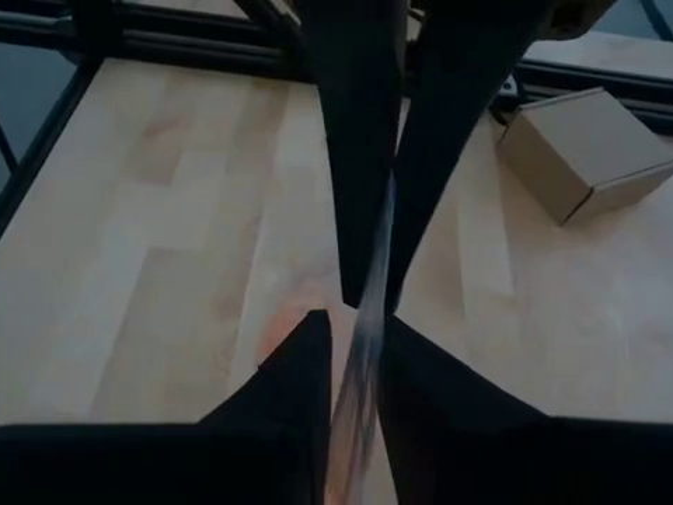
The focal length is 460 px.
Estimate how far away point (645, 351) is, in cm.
35.2
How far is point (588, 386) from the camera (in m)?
0.333
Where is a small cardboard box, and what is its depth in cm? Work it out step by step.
Position in the image: (586, 156)
Edges: (540, 102), (630, 204)
Span in pixels = sqrt((630 - 540)^2 + (204 - 102)^2) = 136 px
Actual span: about 12.5 cm
Depth = focal length * actual span / span in pixels = 460 * 12.5 / 136 = 42.3 cm
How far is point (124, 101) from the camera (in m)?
0.459
